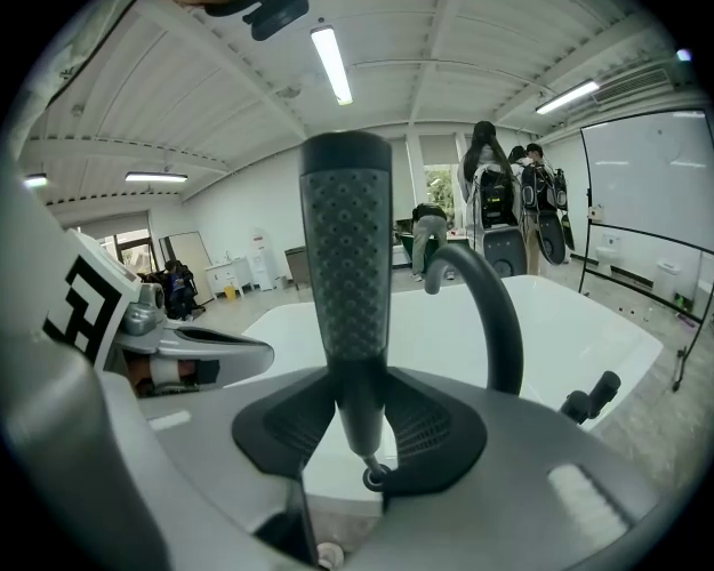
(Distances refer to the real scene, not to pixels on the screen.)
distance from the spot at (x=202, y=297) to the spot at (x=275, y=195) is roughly 2.8 meters
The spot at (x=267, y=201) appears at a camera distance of 3.0 meters.
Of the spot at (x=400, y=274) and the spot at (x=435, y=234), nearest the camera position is the spot at (x=435, y=234).
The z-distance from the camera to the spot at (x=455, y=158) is 2.5 meters.
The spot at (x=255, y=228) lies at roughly 3.2 meters from the camera.
